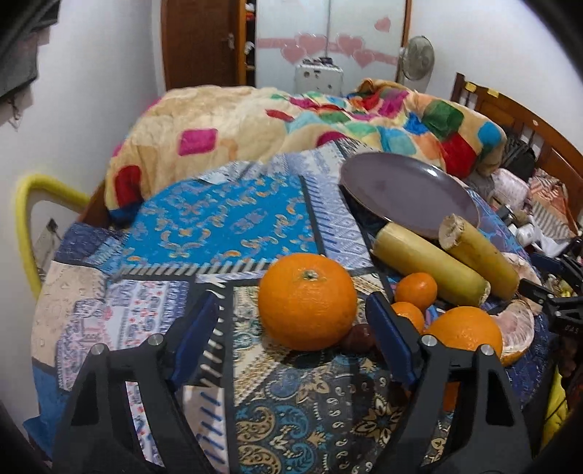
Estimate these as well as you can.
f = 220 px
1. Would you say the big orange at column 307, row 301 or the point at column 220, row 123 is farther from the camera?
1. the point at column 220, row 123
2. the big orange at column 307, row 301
1
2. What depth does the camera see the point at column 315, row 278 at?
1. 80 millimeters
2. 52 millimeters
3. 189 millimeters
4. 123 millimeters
4
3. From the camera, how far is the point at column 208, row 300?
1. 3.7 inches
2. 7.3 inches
1
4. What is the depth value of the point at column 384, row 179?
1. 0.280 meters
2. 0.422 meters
1
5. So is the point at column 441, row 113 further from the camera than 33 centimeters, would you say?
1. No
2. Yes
2
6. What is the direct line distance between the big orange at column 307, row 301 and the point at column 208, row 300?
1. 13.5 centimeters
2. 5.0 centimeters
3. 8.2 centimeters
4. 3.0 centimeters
2
